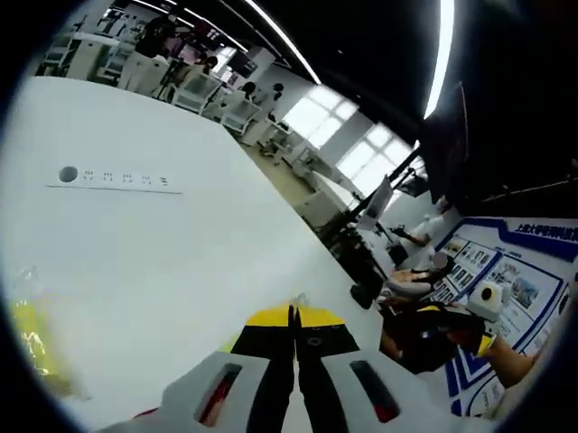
- the spot at pixel (424, 90) distance from the spot at pixel (349, 136) (feet): 9
- the spot at pixel (403, 244) distance from the spot at pixel (295, 109) (feet): 15
- the spot at pixel (323, 114) distance from the spot at pixel (163, 122) (feet): 17
- the spot at pixel (295, 109) camera range (feet): 16
- estimated depth of the spot at pixel (424, 90) (feet): 7
- camera depth of the spot at pixel (403, 244) (feet): 7
- depth to the spot at pixel (298, 98) (feet): 16
- camera range to the spot at pixel (349, 136) (feet): 15
